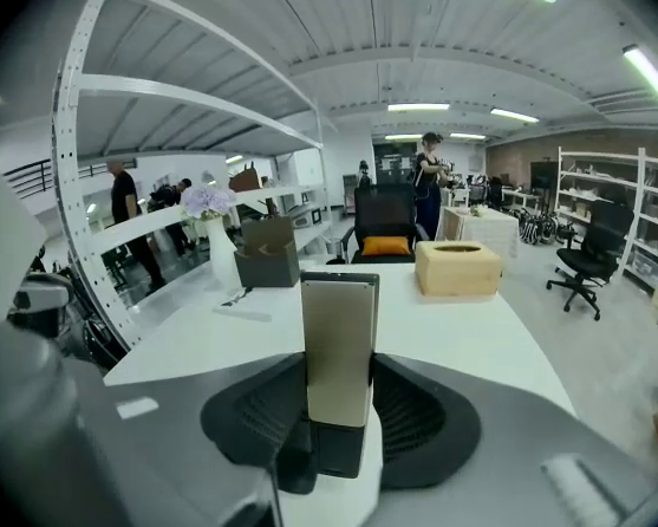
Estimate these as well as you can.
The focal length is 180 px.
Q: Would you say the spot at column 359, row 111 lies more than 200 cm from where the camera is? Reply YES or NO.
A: YES
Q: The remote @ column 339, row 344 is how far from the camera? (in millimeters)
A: Depth: 101 mm.
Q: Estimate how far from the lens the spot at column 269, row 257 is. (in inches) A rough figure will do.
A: Looks like 17 in.
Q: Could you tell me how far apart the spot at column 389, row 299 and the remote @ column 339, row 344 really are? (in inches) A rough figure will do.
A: Around 11 in, point to point.
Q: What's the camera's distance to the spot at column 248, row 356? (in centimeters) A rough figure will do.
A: 27 cm from the camera.
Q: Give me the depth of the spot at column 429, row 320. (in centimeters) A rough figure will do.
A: About 28 cm from the camera.
